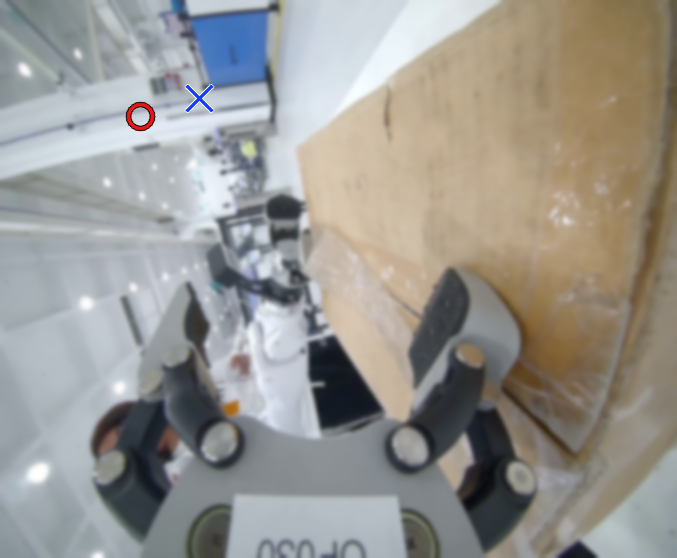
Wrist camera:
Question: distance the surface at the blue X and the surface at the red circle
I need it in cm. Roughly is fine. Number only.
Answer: 86

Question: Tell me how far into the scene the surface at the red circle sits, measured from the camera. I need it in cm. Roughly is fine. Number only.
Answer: 318

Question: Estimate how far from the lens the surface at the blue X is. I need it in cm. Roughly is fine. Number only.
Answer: 345

